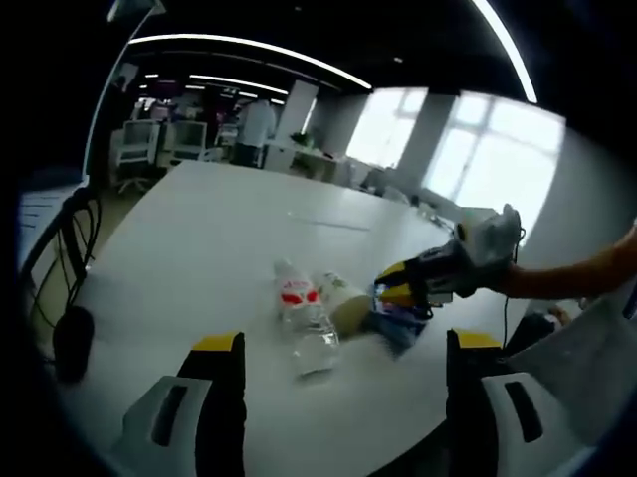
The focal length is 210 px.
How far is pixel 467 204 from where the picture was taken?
7.678ft

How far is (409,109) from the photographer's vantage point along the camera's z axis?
3.111 metres

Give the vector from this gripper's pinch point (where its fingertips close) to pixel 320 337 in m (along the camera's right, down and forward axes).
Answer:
(-0.019, 0.058, 0.106)

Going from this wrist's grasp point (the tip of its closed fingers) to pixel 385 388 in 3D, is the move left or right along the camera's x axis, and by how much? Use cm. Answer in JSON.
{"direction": "right", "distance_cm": 6.2}

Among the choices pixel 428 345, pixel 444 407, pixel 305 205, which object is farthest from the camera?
pixel 305 205

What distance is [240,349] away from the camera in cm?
9.0

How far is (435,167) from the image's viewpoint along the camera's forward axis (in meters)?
2.752

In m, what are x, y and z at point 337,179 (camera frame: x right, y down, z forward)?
(-0.020, -1.106, 3.443)

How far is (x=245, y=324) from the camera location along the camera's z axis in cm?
23.8

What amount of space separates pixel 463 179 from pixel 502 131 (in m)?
0.925

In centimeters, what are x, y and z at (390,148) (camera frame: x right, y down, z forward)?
(94.1, -176.4, 350.1)

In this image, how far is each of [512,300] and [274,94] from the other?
632.6 centimetres

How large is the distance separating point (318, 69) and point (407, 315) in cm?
547.0

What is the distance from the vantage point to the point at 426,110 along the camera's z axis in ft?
9.233

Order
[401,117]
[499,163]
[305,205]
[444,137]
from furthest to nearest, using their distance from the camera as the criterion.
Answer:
[401,117] > [444,137] > [499,163] > [305,205]

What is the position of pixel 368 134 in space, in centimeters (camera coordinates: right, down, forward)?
(62.7, -234.1, 401.7)

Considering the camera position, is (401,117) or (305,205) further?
(401,117)

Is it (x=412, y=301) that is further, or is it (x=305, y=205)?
(x=305, y=205)

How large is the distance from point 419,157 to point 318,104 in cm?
379.4

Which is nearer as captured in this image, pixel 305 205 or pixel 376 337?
pixel 376 337

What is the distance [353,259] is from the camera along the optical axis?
500 millimetres

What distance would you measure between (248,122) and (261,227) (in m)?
2.440

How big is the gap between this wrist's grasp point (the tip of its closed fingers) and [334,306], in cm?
13.6

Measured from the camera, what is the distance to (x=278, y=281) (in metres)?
0.277

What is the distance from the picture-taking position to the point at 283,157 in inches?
115.96

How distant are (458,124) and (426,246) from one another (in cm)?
272.8

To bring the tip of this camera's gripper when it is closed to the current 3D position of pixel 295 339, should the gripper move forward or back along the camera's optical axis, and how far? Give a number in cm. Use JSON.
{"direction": "forward", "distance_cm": 10.0}
